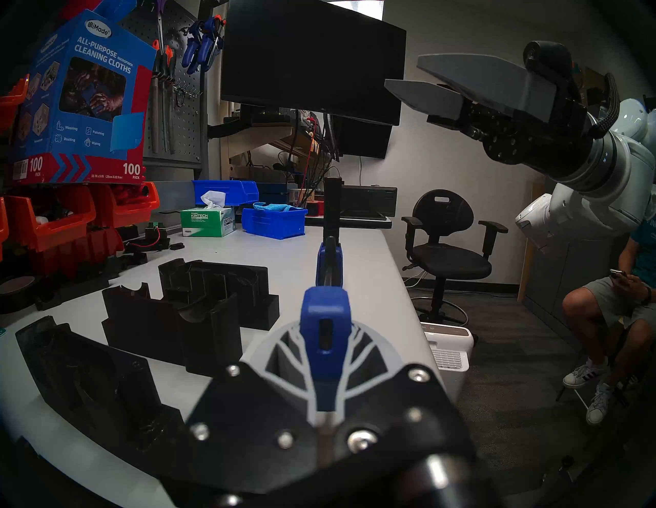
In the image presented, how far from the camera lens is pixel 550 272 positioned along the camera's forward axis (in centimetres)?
188.9

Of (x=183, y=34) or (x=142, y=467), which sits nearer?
(x=142, y=467)

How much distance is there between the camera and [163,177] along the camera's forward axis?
2.257ft

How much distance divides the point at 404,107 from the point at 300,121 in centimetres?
173.9

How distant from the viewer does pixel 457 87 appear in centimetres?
12.7

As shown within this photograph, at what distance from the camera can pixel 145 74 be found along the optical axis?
32.9 cm

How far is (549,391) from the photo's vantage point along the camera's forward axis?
45.79 inches

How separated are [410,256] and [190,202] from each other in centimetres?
130.6

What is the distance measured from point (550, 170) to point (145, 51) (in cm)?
56.0

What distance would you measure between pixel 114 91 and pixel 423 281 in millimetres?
2791

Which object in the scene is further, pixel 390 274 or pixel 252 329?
pixel 390 274

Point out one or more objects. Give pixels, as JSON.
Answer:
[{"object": "person", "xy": [610, 302]}]

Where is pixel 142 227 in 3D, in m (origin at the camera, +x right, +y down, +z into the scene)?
(-0.581, -0.088, 0.722)

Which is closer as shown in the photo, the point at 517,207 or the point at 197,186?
the point at 197,186

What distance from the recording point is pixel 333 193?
246 mm

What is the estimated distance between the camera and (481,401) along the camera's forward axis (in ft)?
3.839

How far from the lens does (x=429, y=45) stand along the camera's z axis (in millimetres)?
2113

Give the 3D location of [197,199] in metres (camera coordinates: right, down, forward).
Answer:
(-0.418, -0.180, 0.772)
